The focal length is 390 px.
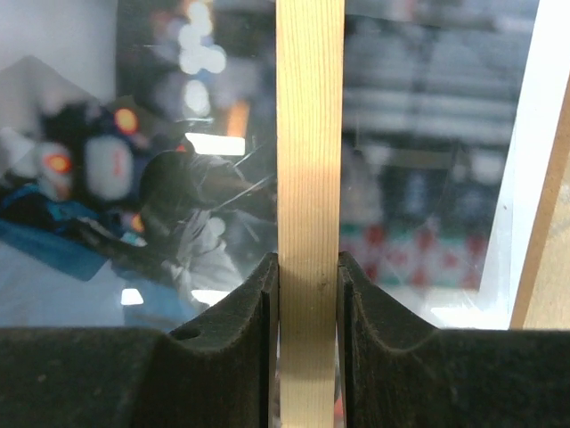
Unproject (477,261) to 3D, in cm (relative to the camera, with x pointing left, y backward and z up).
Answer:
(-8.3, -15.9, -2.0)

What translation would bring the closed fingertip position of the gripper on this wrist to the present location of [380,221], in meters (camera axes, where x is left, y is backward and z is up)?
(-0.031, -0.010, 0.015)

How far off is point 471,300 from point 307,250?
85 mm

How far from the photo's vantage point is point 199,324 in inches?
3.22

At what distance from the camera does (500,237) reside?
0.156m

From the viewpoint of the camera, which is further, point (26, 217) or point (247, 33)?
point (26, 217)

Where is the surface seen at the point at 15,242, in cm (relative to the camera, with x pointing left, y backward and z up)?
(11.5, -17.2, -1.2)

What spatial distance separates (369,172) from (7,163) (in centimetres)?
14.7

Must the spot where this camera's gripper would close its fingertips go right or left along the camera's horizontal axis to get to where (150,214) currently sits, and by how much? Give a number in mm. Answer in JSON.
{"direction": "left", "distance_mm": 65}

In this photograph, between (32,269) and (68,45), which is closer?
(68,45)

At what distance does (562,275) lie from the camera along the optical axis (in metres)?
0.162

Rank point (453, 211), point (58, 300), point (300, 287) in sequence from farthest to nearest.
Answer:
point (58, 300) > point (453, 211) > point (300, 287)

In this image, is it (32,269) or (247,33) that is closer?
(247,33)

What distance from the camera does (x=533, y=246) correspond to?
157 millimetres

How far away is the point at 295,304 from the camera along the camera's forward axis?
134 millimetres

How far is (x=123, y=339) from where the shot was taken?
3.5 centimetres

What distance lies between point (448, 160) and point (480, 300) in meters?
0.064

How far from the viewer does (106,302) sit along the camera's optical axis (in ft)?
0.577

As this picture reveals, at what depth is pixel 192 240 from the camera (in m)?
0.167

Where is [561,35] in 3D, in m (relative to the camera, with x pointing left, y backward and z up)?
(-0.104, -0.138, 0.068)

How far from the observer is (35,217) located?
169 millimetres

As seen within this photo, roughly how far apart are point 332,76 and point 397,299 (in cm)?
9.8

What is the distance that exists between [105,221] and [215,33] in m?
0.089

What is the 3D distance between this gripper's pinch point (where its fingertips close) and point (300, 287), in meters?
0.018

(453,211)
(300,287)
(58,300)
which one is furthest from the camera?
(58,300)

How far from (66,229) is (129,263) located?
1.16 inches

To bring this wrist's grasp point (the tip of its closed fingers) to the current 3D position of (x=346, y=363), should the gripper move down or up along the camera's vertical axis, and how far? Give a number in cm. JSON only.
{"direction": "down", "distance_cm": 2.4}
